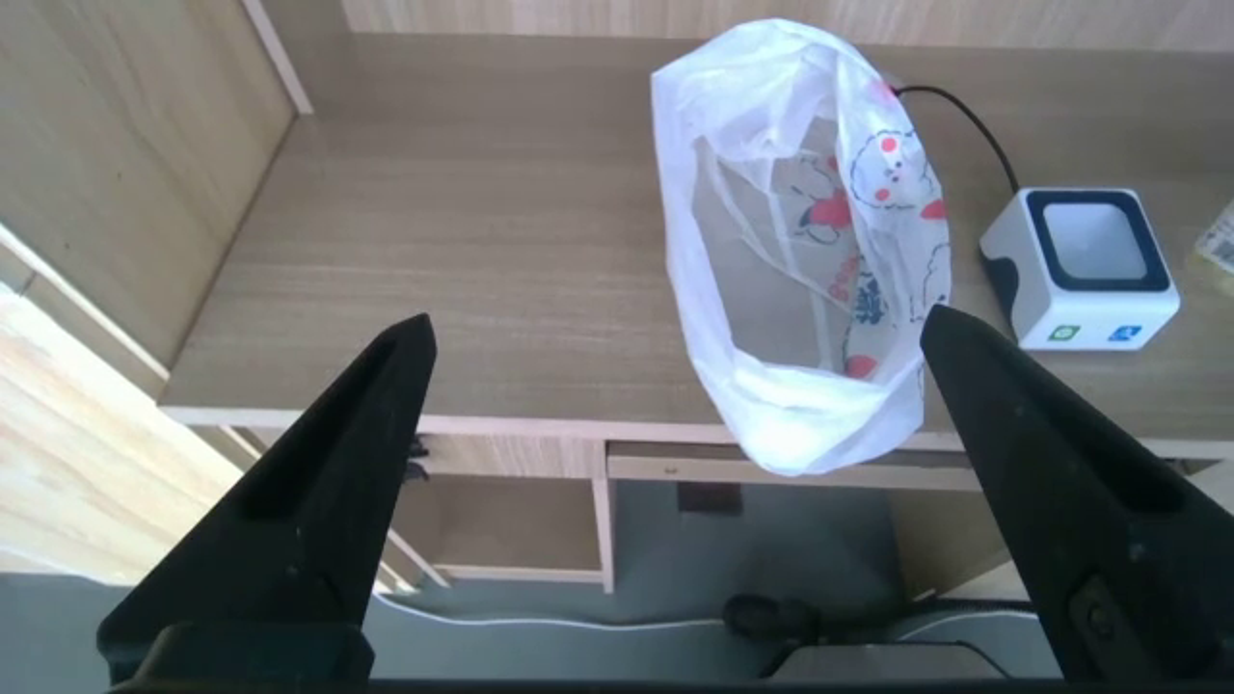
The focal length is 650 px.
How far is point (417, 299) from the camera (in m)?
0.503
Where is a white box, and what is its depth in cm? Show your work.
Location: (1073, 261)
Edges: (1079, 189), (1079, 349)
Size in pixels = 349 - 189 = 160 px
Actual size ≈ 12.0 cm
Distance = focal length * actual size / size in pixels = 650 * 12.0 / 160 = 48.8 cm
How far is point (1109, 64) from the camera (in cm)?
68.1
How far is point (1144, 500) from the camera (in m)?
0.081
